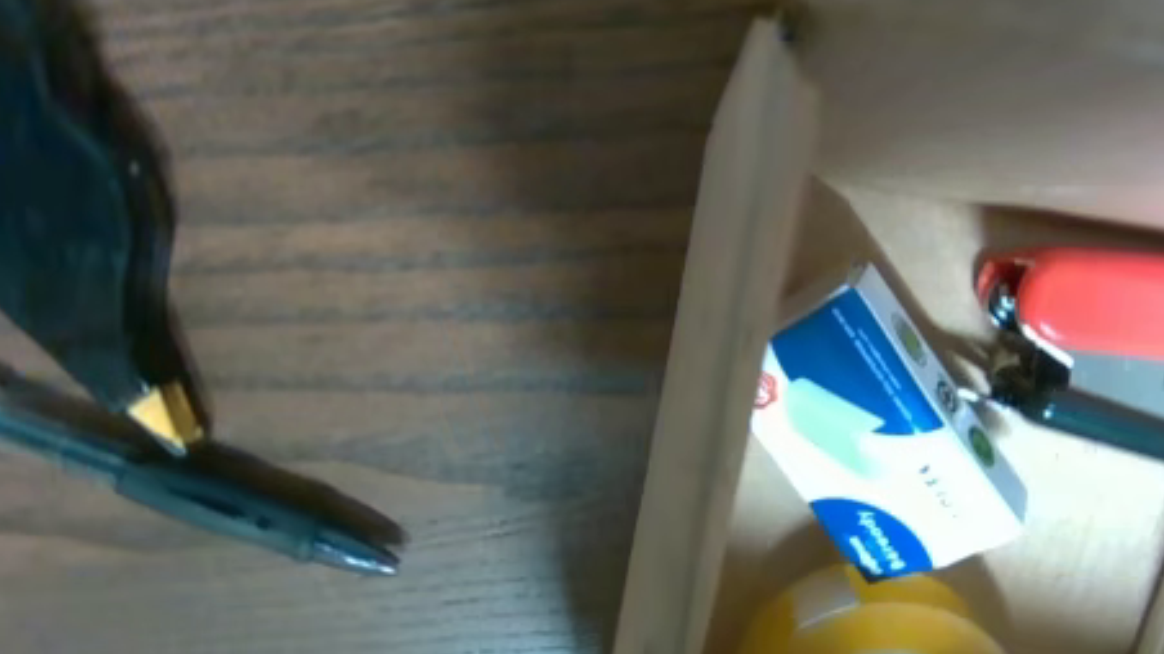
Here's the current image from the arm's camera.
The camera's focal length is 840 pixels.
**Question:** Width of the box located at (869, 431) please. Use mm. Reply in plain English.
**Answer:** The box located at (869, 431) is roughly 33mm across.

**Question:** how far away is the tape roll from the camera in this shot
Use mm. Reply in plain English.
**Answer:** In this image, the depth of the tape roll is roughly 154mm.

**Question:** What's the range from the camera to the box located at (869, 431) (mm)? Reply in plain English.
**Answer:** In this image, the depth of the box located at (869, 431) is roughly 142mm.

